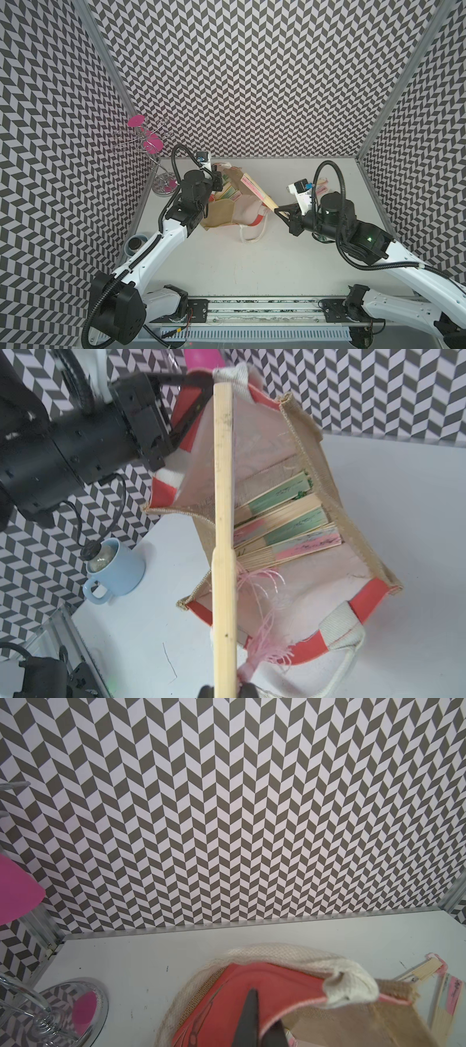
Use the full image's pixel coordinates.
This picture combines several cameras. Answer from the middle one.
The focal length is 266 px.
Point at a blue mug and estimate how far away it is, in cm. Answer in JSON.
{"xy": [115, 569], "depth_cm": 56.8}
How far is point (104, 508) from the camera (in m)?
0.681
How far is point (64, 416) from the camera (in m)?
0.225
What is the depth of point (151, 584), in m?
0.582
